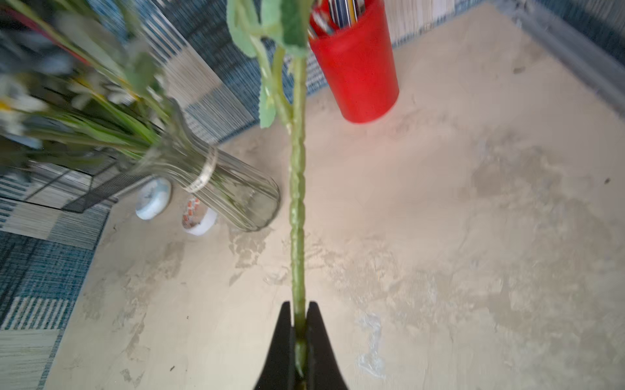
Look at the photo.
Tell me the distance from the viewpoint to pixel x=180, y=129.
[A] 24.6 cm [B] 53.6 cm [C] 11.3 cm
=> A
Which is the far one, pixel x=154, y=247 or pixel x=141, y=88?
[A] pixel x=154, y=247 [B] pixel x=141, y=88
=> A
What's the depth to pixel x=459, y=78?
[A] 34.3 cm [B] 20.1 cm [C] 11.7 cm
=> A
